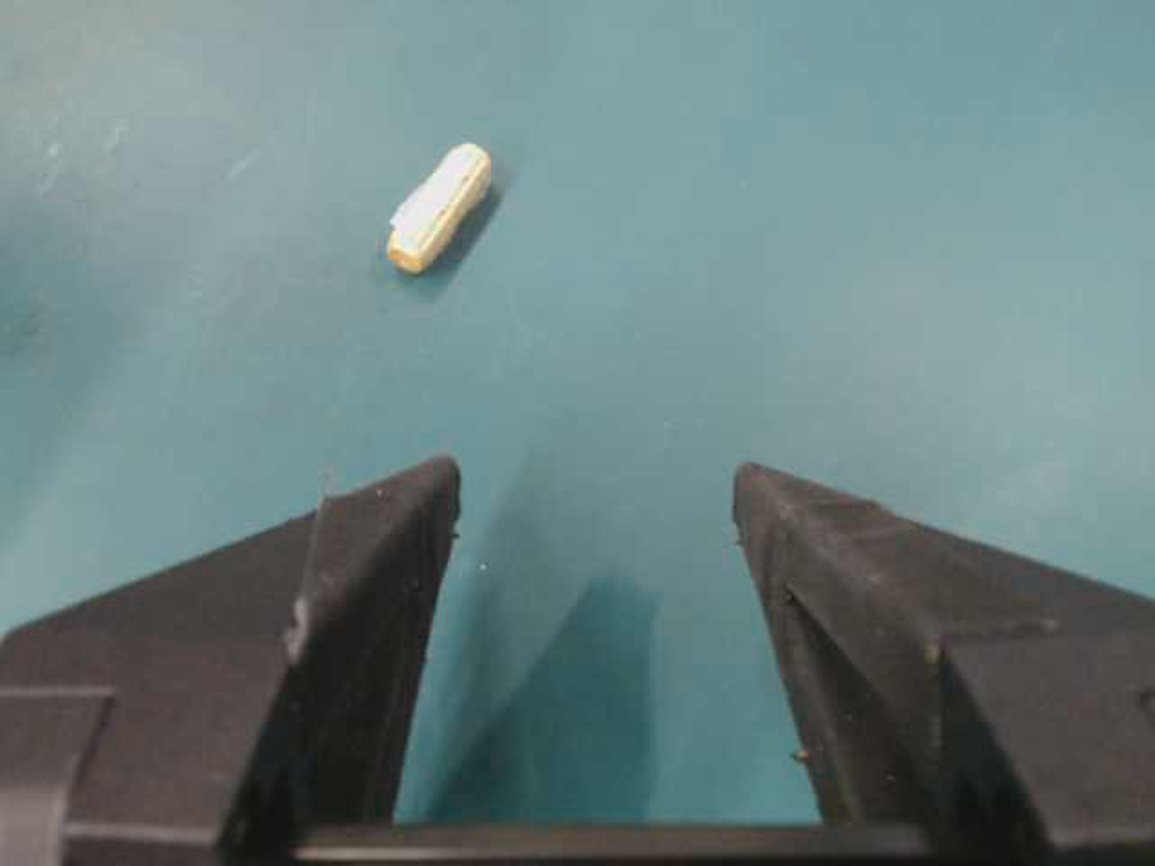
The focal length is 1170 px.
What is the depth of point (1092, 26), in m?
0.24
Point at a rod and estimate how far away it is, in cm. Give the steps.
Pixel: (443, 206)
Opposite edges: (393, 265), (483, 150)
Size in pixels = sqrt((483 - 393)^2 + (265 - 150)^2) = 146 px
Actual size ≈ 2.5 cm
Distance = focal length * actual size / size in pixels = 1170 * 2.5 / 146 = 20.0 cm
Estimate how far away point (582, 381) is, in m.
0.19
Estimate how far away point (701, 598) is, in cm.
18.3
